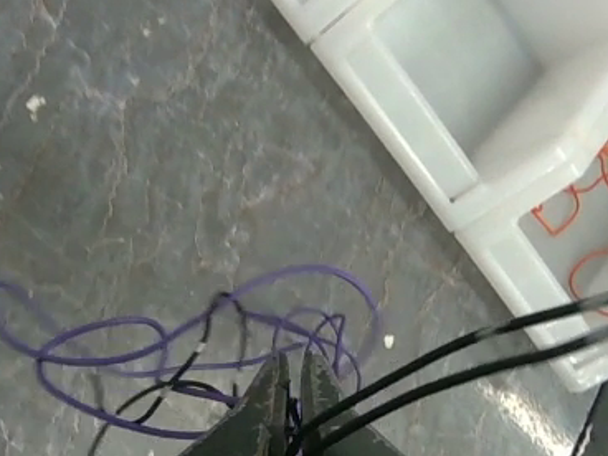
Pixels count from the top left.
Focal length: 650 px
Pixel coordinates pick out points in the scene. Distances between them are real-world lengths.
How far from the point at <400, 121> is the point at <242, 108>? 7.8 centimetres
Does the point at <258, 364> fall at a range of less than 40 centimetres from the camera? yes
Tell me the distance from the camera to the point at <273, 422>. 9.9 centimetres
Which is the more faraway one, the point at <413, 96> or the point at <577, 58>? the point at <577, 58>
